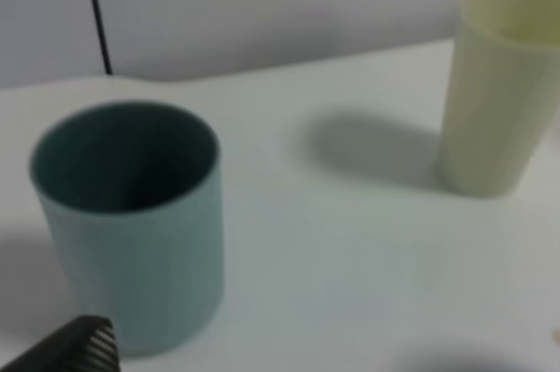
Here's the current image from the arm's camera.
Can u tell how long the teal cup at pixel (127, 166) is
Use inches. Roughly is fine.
Roughly 5 inches.
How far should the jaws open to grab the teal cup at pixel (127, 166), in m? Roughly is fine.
Roughly 0.07 meters.
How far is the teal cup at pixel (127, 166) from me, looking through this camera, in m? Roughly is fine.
Roughly 0.33 meters.
